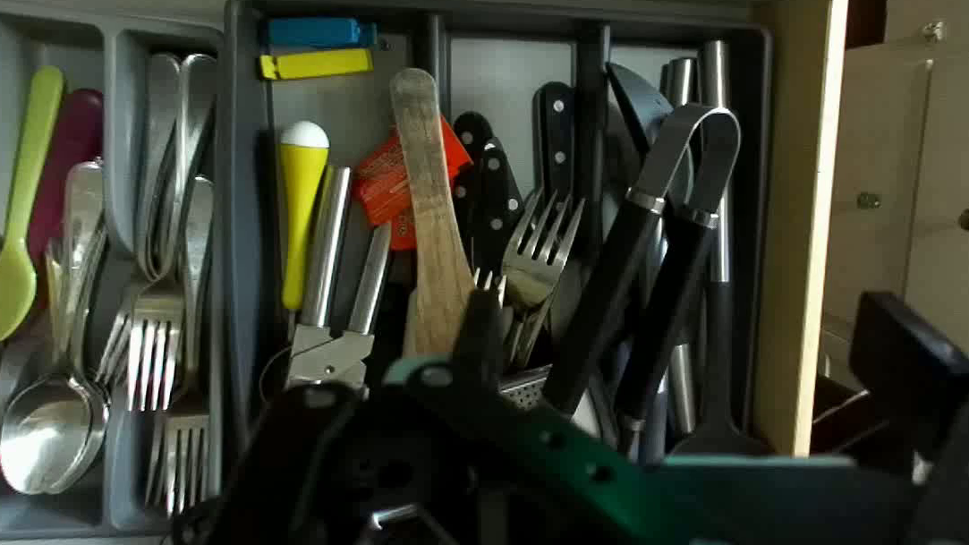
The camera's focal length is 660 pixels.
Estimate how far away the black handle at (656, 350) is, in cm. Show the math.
True size ≈ 13.2 cm
Edges: (636, 421), (693, 222)
Size in pixels = √((693 - 636)² + (421 - 222)²) = 207 px
Distance from the camera = focal length · true size / size in pixels = 660 · 13.2 / 207 = 42.1 cm
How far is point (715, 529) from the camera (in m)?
0.073
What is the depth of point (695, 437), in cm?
46.0
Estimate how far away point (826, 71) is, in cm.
40.8
